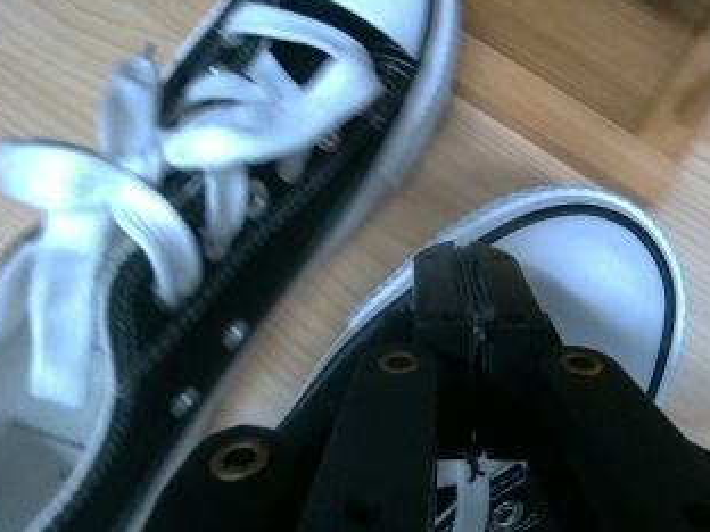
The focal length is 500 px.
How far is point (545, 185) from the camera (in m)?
0.193
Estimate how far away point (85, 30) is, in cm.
20.5
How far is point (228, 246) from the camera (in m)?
0.122
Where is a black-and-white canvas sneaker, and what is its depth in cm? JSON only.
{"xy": [262, 139], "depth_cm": 10.8}
